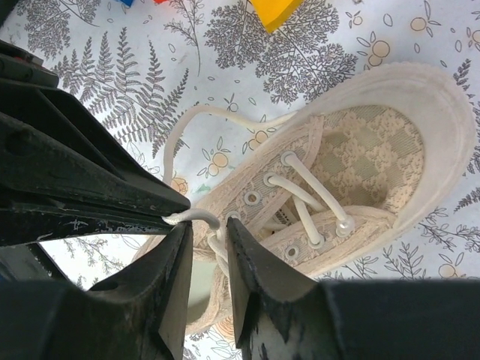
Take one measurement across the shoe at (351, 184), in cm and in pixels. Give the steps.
Real span ≈ 13.9 cm
Edge pixels: (199, 218), (468, 159)
Span in the image = sqrt((468 - 199)^2 + (218 - 159)^2) = 275 px
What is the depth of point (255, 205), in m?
0.181
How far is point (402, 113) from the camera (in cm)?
16.5
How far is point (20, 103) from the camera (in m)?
0.118
